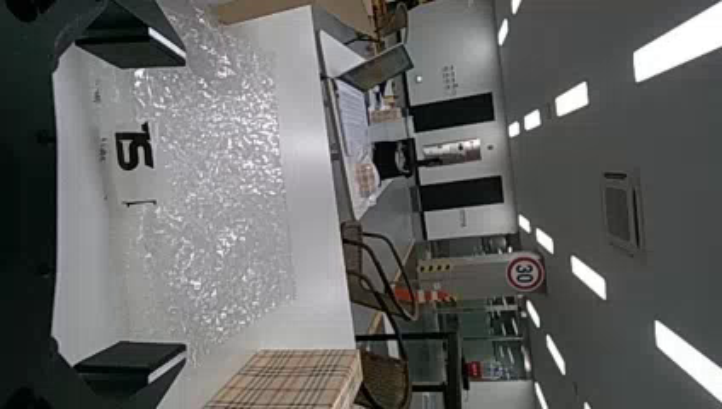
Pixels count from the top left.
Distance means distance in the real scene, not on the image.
distance between pixel (322, 288) and pixel (503, 389): 1116 centimetres
depth separation pixel (322, 288) to pixel (676, 251): 238 centimetres
pixel (452, 241) depth (from camera): 1053 centimetres
depth of pixel (503, 389): 988 centimetres
